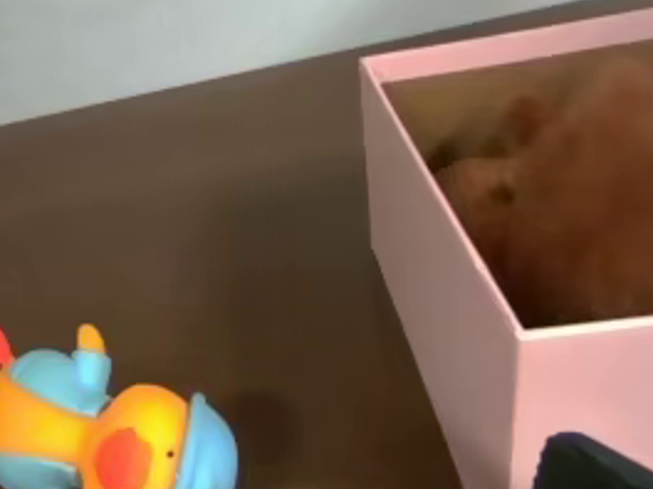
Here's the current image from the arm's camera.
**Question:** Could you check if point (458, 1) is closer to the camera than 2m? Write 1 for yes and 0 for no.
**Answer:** 1

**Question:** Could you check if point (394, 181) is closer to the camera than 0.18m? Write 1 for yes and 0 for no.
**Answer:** 0

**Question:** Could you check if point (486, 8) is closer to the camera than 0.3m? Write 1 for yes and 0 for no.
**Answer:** 0

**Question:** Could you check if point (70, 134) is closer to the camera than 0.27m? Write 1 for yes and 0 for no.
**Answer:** 0

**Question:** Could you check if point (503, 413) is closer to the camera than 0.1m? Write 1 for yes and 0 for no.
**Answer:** 0

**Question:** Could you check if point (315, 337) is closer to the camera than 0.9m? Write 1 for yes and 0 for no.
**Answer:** 1

